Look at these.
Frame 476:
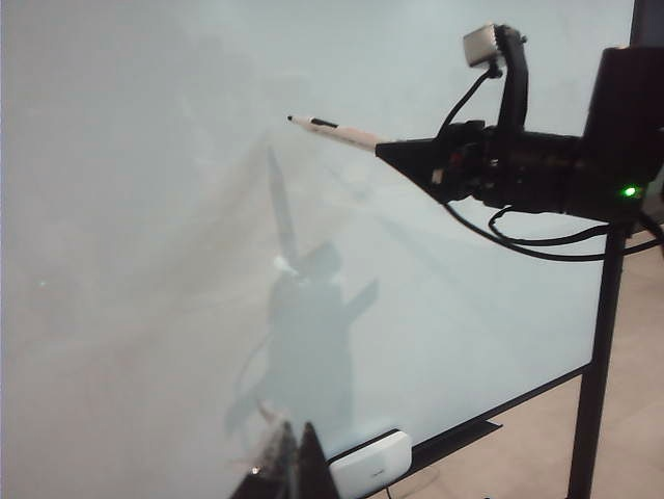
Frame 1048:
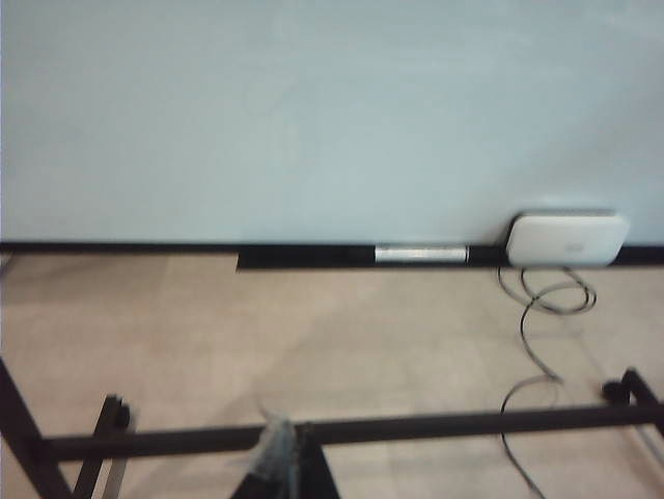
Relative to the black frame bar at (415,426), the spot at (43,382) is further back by forty-three centimetres.
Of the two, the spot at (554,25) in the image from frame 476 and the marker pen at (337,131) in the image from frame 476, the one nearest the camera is the marker pen at (337,131) in the image from frame 476.
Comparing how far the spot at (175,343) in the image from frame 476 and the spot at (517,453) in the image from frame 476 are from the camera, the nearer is the spot at (175,343) in the image from frame 476.
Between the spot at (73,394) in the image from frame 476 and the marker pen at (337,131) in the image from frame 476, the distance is thirty-five centimetres.
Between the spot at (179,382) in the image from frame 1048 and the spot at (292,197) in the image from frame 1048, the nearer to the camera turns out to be the spot at (292,197) in the image from frame 1048.
